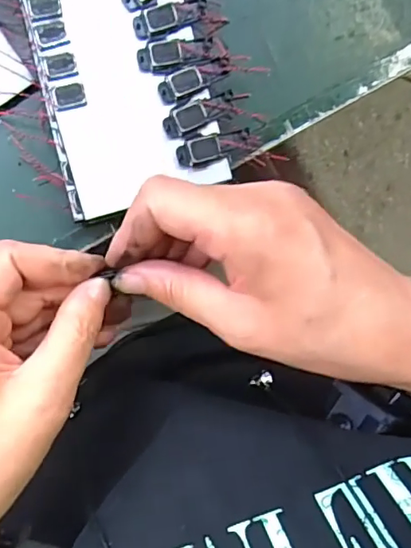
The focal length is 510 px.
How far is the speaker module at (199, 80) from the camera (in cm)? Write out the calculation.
Opposite edges: (161, 100), (231, 66)
Real size ≈ 4.0 cm
Apparent size = sqrt((231 - 161)^2 + (100 - 66)^2) = 78 px
Distance from the camera = focal length * real size / apparent size = 510 * 4.0 / 78 = 26.2 cm
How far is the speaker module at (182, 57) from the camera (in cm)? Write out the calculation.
Opposite edges: (137, 62), (214, 43)
Real size ≈ 4.2 cm
Apparent size = sqrt((214 - 137)^2 + (62 - 43)^2) = 79 px
Distance from the camera = focal length * real size / apparent size = 510 * 4.2 / 79 = 27.1 cm
